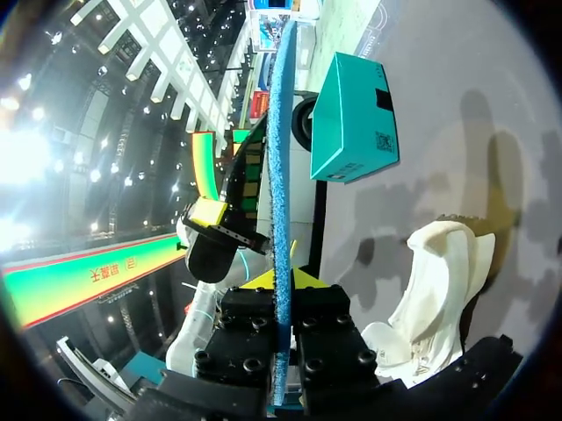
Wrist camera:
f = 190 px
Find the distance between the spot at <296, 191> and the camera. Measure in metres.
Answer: 2.71 meters
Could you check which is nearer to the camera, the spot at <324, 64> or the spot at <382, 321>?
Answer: The spot at <382, 321>
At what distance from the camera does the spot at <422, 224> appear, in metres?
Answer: 0.26 meters
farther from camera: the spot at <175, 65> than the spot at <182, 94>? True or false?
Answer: False
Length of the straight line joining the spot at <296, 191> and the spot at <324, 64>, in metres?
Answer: 3.44 meters
